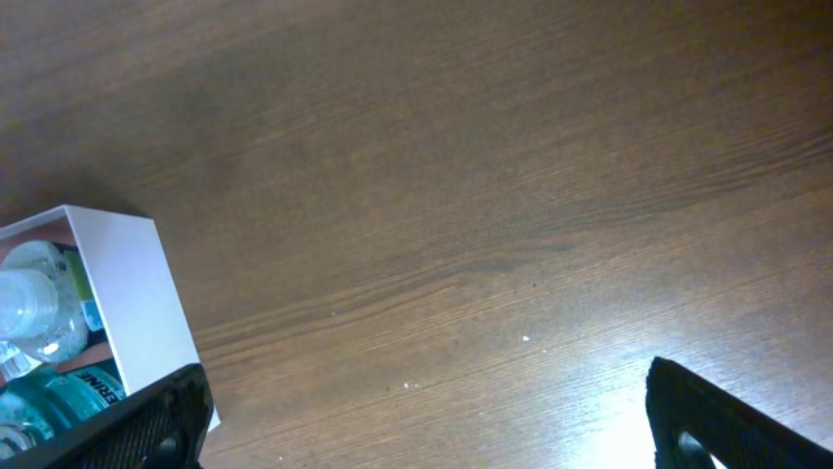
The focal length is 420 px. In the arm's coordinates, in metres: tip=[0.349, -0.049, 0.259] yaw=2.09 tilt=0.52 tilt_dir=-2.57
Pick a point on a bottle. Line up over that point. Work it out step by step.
Bottle: pixel (44, 321)
Spot straight below the gripper: (423, 303)
Offset right in the picture ≈ -0.232 m
Offset up in the picture ≈ -0.005 m
Picture right, in the arm's axes = (cos(yaw), sin(yaw)) = (cos(2.09), sin(2.09)) = (-0.496, 0.868)
Picture up, in the arm's axes = (-sin(yaw), cos(yaw)) = (-0.868, -0.496)
Move = offset right * picture right + offset up * picture up = -0.232 * (-0.496, 0.868) + (-0.005) * (-0.868, -0.496) = (0.119, -0.199) m
Target = tip + move = (0.349, -0.049) + (0.119, -0.199) = (0.468, -0.248) m
Distance to move = sqrt(0.119^2 + (-0.199)^2) = 0.232 m
Already lined up (within 0.02 m)? 0.232 >= 0.02, so no
